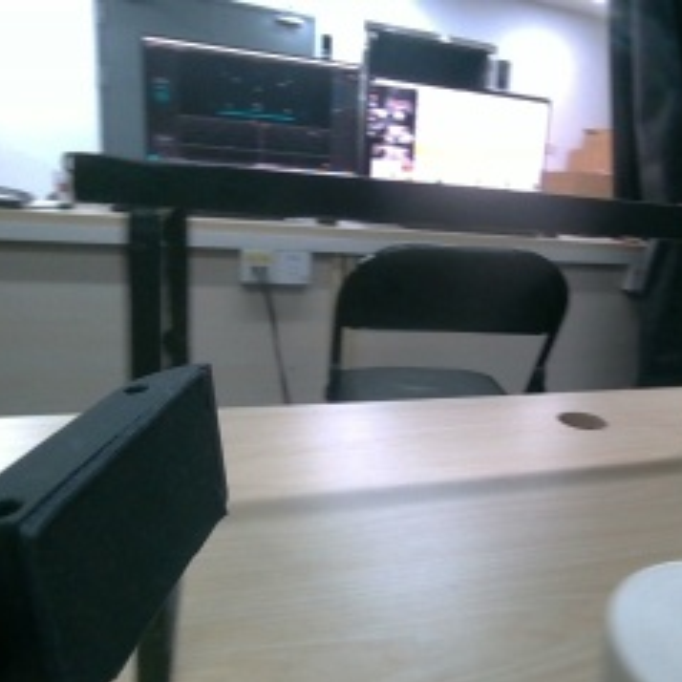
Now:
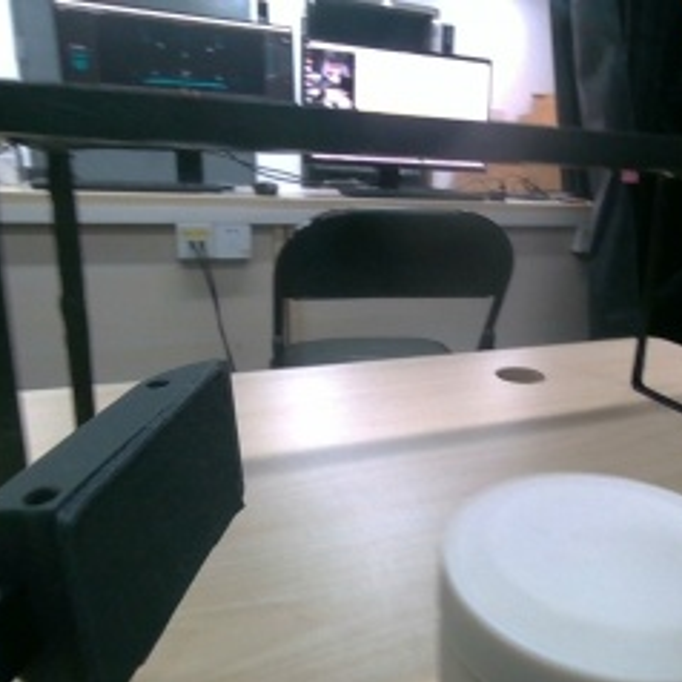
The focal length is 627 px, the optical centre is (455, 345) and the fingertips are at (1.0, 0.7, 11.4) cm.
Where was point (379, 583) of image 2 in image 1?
[421, 634]
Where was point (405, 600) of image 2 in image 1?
[452, 651]
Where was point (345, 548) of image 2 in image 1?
[392, 594]
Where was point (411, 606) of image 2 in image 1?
[458, 658]
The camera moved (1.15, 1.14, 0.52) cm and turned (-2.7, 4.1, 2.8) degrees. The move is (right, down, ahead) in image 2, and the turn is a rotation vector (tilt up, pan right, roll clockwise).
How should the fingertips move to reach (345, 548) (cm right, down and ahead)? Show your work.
Match in image 1: (392, 594)
Lens distortion: small
With the camera's turn undone = (392, 594) rotated by (2.7, -4.1, -2.8) degrees = (359, 566)
Parallax in y = 566 - 548 = 18 px
Pixels from centre = 566 - 345 = 221 px
Depth = (focal length * move down - pixels from centre * move ahead) / parallax = (627 * 1.14 - 221 * 0.52) / 18 = (714.78 - 114.92) / 18 = 599.86 / 18 = 33.3 cm
Right of the camera = (x - centre x) * depth / focal length = (345 - 455) * 33.3 / 627 = -5.8 cm
Down from the camera = (y - centre y) * depth / focal length = (548 - 345) * 33.3 / 627 = 10.8 cm
From the fingertips = (right, down, depth) - fingertips = (-5.8, 10.8, 33.3) - (1.0, 0.7, 11.4) = (-6.8, 10.1, 21.9) cm
Is that point where the fingertips would close? no
